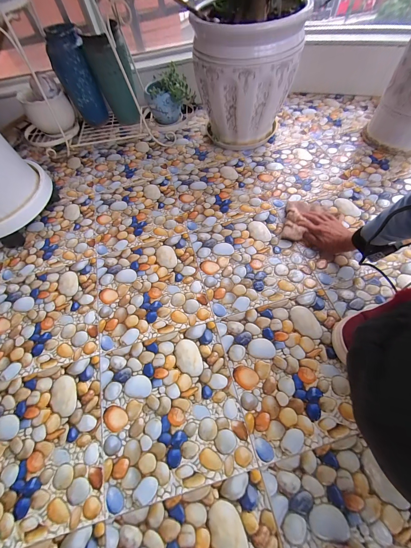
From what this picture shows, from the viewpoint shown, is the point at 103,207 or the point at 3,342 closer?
the point at 3,342

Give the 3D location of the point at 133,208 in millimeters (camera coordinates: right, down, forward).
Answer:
(-253, -232, 744)

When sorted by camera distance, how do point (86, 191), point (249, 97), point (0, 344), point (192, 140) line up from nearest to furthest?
1. point (0, 344)
2. point (249, 97)
3. point (86, 191)
4. point (192, 140)

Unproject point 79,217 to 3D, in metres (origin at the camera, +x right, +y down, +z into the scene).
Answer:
(-0.444, -0.200, 0.746)

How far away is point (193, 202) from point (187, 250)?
199 millimetres

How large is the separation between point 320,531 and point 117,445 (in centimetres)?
39.3

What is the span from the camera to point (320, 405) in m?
0.44

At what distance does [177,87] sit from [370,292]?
3.024ft

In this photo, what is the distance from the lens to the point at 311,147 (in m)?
0.82

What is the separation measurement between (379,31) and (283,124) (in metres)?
0.47

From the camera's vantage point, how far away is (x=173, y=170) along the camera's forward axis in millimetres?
823

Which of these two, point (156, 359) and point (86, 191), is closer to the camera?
point (156, 359)

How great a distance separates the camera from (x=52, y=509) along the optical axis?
0.39m

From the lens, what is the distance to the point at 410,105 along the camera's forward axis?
66.2 cm

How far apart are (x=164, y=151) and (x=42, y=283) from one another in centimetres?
67.8

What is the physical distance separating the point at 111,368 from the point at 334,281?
0.61 m

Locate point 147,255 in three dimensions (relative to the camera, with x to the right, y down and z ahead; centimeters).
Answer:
(-17.7, -5.6, 64.9)

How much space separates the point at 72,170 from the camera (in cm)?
86.4

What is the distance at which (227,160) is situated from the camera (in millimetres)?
840

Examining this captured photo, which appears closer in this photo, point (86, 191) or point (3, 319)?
point (3, 319)

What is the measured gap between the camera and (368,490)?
0.38 metres

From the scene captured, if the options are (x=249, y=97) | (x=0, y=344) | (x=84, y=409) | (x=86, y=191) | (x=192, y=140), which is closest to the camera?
(x=84, y=409)

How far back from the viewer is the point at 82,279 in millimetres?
627
